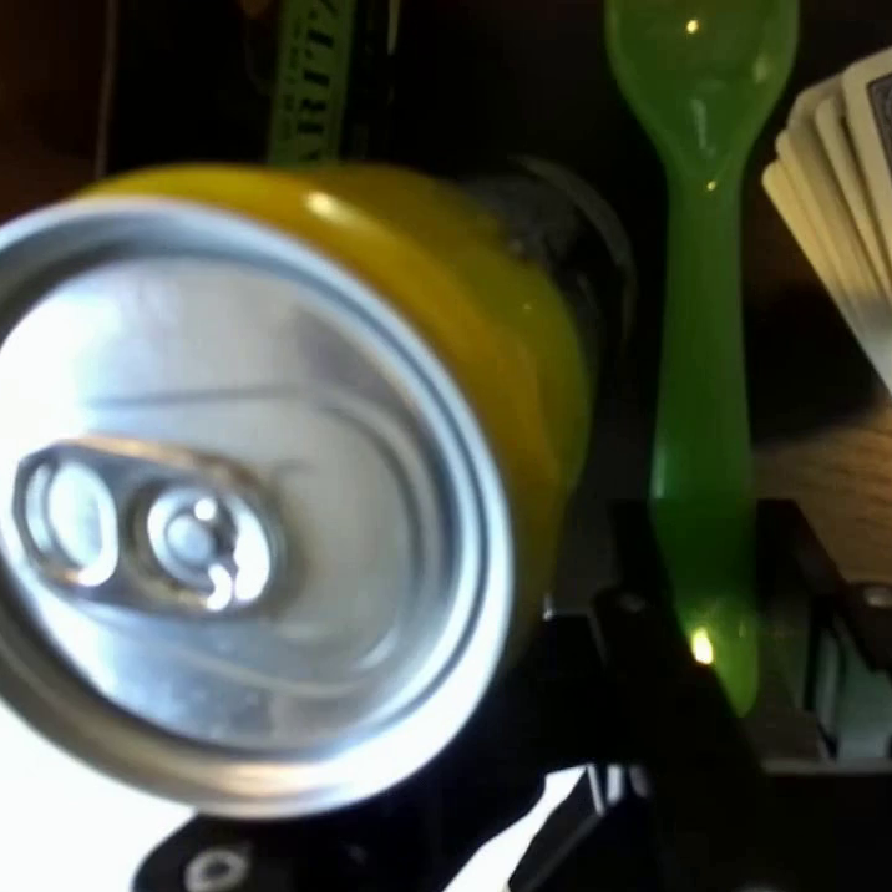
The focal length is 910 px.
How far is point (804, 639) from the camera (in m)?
0.140
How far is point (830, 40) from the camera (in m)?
0.183
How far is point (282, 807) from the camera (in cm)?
8.8
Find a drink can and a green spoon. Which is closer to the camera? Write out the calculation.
Drink can: pixel (234, 400), depth ≈ 7.5 cm
Green spoon: pixel (700, 51), depth ≈ 15.8 cm
Comparison: 7.5 < 15.8
Answer: drink can
